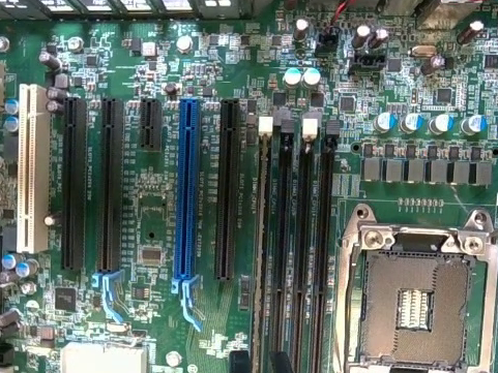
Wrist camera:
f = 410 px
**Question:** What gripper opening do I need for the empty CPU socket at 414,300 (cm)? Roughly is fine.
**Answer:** That'd be about 5 centimetres.

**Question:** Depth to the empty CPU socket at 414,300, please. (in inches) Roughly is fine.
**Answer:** 8 inches.

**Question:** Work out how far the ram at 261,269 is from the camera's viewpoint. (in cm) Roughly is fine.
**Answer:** It's roughly 21 centimetres from the lens.

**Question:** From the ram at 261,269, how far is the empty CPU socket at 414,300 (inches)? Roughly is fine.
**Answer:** I'd say 3 inches.

